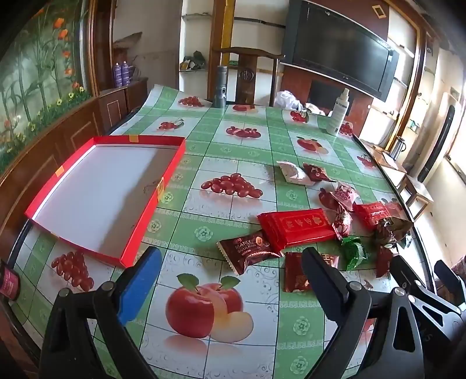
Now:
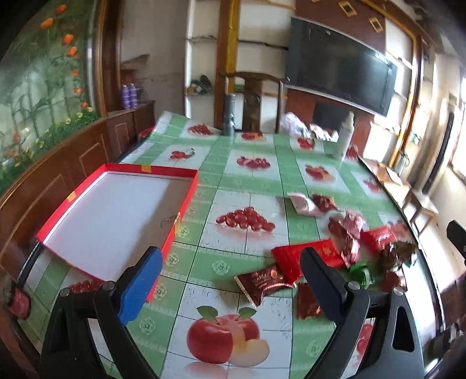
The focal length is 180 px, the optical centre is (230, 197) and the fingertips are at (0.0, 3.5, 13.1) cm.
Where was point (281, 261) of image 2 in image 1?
[267, 229]
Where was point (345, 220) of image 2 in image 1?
[337, 191]
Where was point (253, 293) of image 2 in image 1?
[236, 260]
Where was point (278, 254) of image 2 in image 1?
[265, 221]
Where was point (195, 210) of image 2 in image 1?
[180, 176]
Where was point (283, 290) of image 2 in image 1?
[269, 259]
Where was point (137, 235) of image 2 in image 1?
[121, 203]
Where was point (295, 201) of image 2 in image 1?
[284, 169]
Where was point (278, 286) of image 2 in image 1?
[263, 254]
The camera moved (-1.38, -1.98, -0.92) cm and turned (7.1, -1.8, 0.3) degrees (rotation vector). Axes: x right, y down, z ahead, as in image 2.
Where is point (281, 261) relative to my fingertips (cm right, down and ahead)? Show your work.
Same point in image 1: (267, 229)
Lens distortion: small
Corrected for the turn = (267, 229) rotated by (-7.1, 1.8, -0.3) degrees = (274, 253)
Disparity in y = 253 - 261 = -8 px, too small to triangulate
Depth: about 22.6 cm
Right of the camera: about 6.8 cm
Down from the camera: about 8.7 cm
Offset = (right, down, depth) - fingertips = (6.8, 8.7, 22.6) - (0.0, 3.5, 13.1) = (6.8, 5.2, 9.5) cm
Would the fingertips close on that exact spot? no
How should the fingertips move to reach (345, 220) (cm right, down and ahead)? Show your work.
Same point in image 1: (337, 191)
Lens distortion: too large to triangulate
Depth: about 28.1 cm
Right of the camera: about 21.1 cm
Down from the camera: about 4.3 cm
Offset = (right, down, depth) - fingertips = (21.1, 4.3, 28.1) - (0.0, 3.5, 13.1) = (21.1, 0.8, 15.0) cm
Would the fingertips close on that exact spot? no
